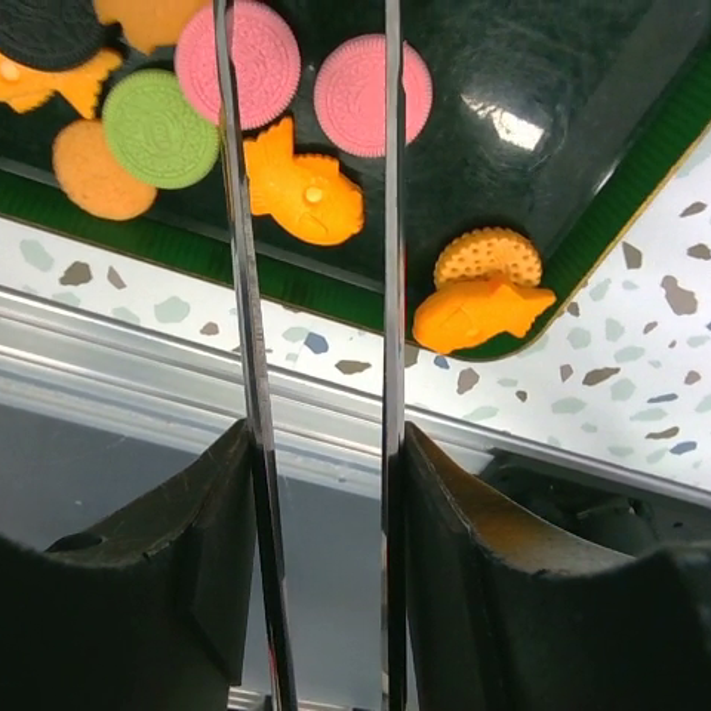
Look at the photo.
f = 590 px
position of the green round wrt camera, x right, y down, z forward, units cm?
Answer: (-6.6, -8.6, 22.7)
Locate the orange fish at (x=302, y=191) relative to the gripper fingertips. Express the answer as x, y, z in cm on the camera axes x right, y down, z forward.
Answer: (-1.1, -8.8, 8.7)
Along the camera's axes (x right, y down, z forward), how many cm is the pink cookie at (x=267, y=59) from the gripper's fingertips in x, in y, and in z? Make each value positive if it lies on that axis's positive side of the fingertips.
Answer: (-2.2, -12.6, 5.6)
